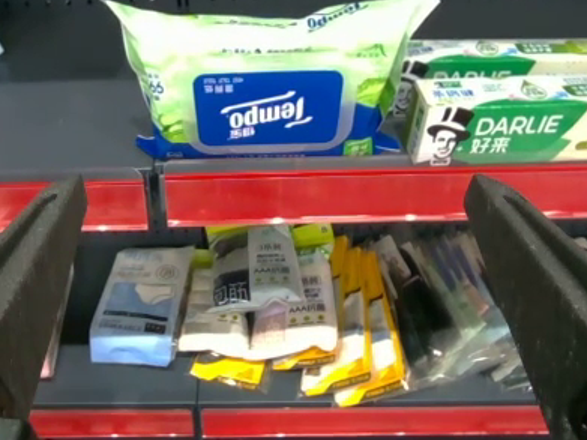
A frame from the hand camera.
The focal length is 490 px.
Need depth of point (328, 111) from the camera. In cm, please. About 33.5 cm.
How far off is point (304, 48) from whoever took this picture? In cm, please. About 30.7 cm.
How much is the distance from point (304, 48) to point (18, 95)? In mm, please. About 290 mm.
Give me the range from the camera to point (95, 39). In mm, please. About 517 mm.
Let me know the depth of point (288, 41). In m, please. About 0.306 m.
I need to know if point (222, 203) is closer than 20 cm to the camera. No.
